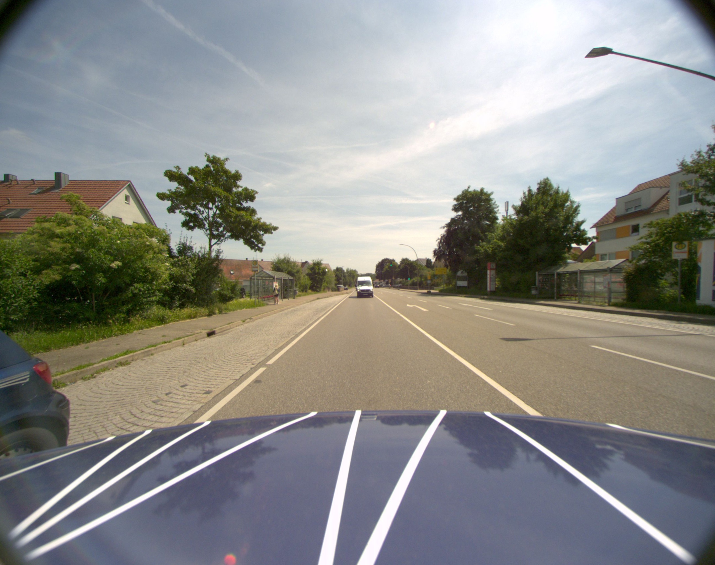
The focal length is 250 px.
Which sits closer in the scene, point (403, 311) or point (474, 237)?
point (403, 311)

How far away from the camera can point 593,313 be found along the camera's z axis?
13.3 m

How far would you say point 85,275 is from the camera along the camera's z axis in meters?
6.81

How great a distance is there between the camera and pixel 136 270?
293 inches

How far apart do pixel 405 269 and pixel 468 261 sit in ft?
149

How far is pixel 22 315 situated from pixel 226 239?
311 inches

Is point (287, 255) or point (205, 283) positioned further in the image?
point (287, 255)

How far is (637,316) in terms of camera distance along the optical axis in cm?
1117

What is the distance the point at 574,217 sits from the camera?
66.7 feet

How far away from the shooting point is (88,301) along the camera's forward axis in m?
7.13

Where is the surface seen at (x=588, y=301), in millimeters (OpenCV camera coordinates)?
(17097, 1230, 18682)

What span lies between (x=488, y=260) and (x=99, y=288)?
3040 centimetres

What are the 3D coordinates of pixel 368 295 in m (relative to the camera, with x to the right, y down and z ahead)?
(1.14, 1.20, 30.43)

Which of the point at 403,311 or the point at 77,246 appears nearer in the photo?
the point at 77,246

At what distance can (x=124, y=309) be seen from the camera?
788cm

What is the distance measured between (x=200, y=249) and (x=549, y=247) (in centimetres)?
2511

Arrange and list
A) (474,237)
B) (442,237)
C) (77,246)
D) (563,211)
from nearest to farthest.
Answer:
(77,246) < (563,211) < (474,237) < (442,237)

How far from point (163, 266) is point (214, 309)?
3.28 meters

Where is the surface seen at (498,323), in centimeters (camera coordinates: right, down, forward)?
(560, 154, 1008)

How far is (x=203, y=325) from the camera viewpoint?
9987 millimetres

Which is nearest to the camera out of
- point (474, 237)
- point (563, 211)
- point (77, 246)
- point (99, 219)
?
point (77, 246)

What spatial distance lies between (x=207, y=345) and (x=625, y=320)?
16.2 m

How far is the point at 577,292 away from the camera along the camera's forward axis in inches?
759
